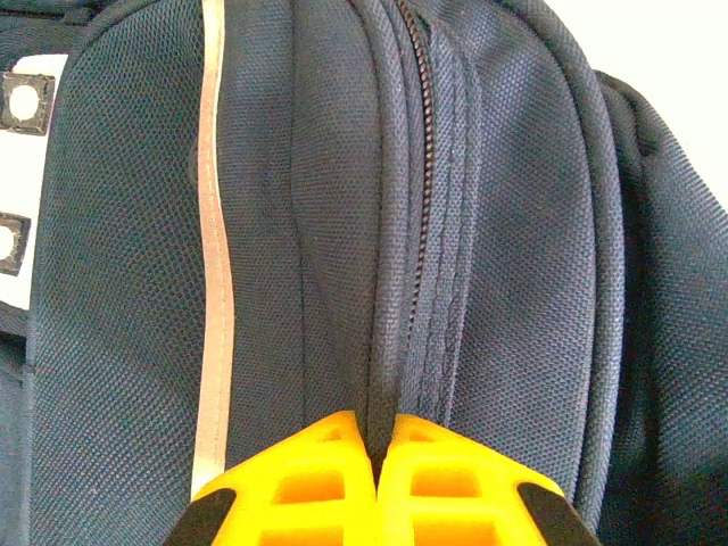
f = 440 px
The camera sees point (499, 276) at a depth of 10 centimeters.
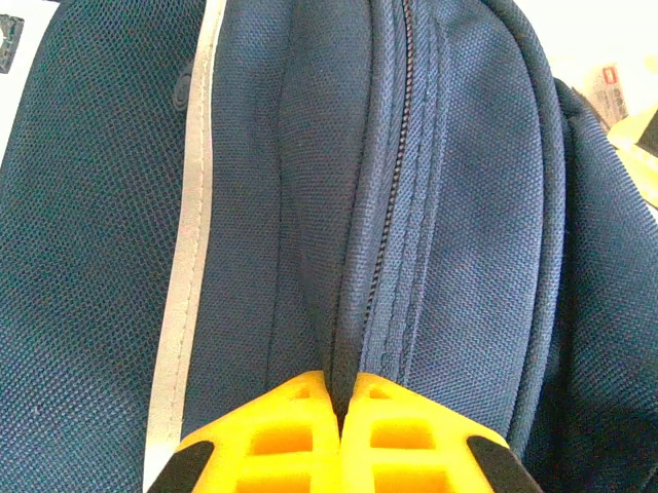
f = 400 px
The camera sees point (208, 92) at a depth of 11 centimeters.
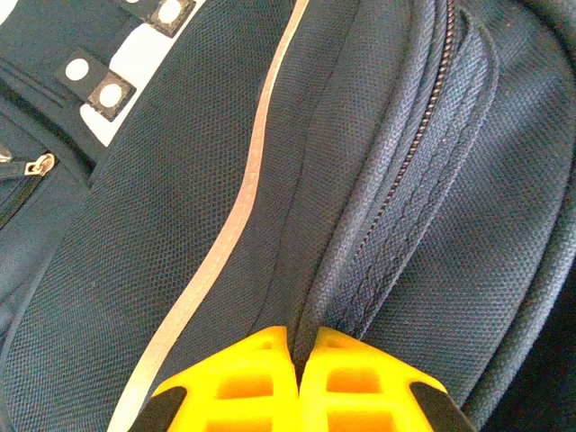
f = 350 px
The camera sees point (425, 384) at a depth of 6 centimeters.
